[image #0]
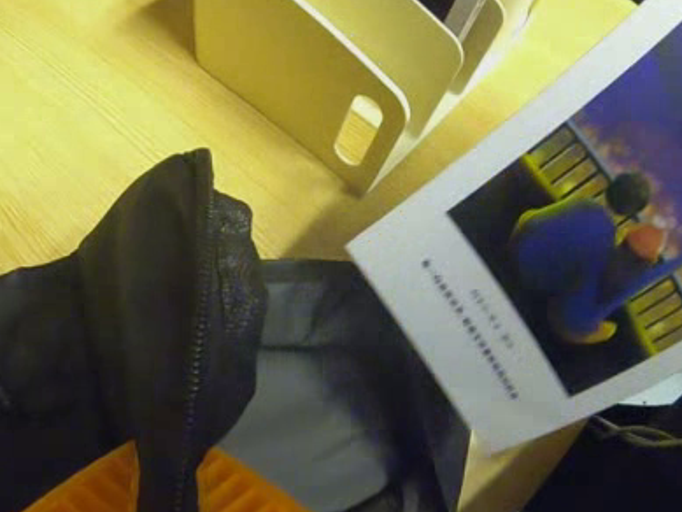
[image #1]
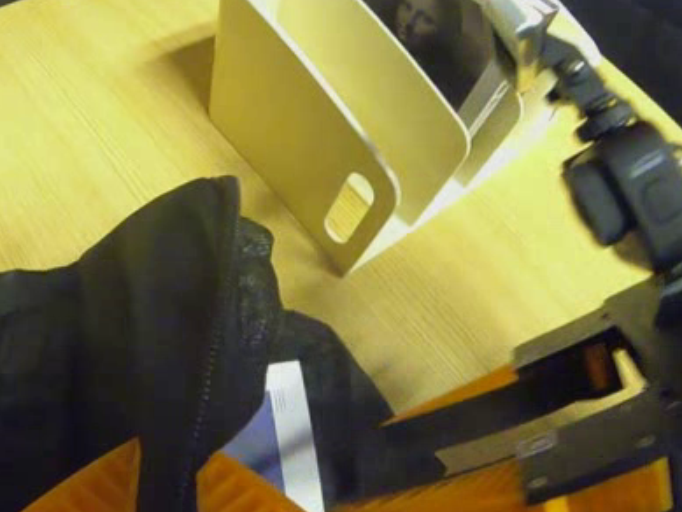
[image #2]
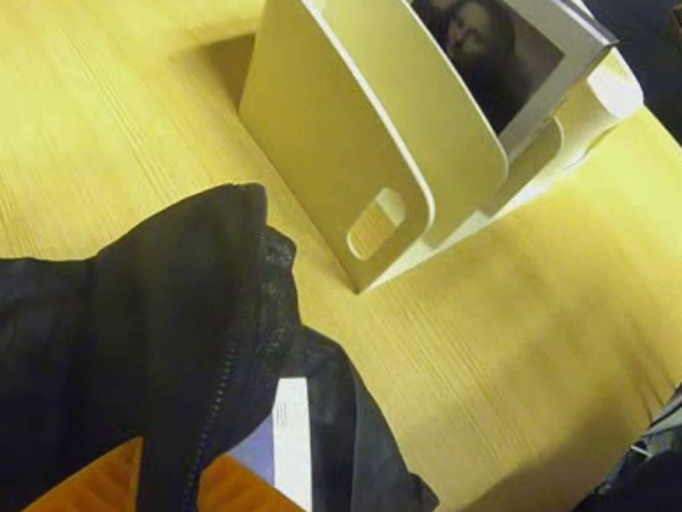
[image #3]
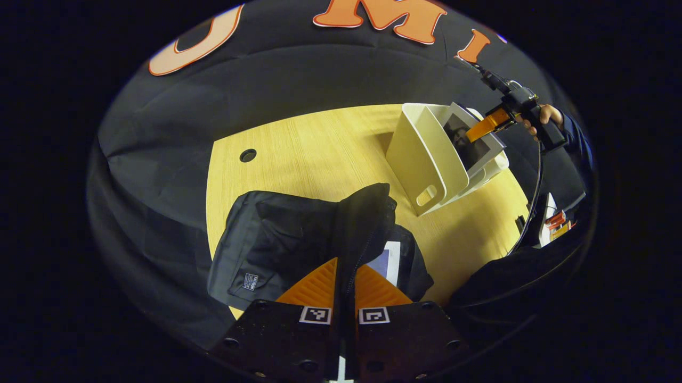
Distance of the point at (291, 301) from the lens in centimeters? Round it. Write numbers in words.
seven centimetres
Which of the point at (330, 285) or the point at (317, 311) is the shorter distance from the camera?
the point at (317, 311)
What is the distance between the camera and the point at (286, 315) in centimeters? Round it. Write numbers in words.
five centimetres
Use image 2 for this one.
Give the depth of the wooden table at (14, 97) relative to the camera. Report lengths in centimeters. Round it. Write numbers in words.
thirty-nine centimetres
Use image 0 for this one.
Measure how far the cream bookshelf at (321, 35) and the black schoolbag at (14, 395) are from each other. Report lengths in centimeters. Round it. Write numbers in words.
thirty-one centimetres
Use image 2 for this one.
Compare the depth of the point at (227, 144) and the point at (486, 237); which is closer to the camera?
the point at (227, 144)
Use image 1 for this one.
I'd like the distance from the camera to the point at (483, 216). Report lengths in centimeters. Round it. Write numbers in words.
fifty-two centimetres
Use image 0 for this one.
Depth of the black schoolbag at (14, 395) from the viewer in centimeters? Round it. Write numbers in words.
twenty-nine centimetres
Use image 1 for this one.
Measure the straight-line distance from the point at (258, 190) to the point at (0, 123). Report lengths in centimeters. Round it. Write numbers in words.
twenty-three centimetres
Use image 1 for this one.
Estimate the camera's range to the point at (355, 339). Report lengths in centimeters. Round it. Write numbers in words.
forty-two centimetres
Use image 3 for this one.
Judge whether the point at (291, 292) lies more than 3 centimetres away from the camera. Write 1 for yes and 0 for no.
1
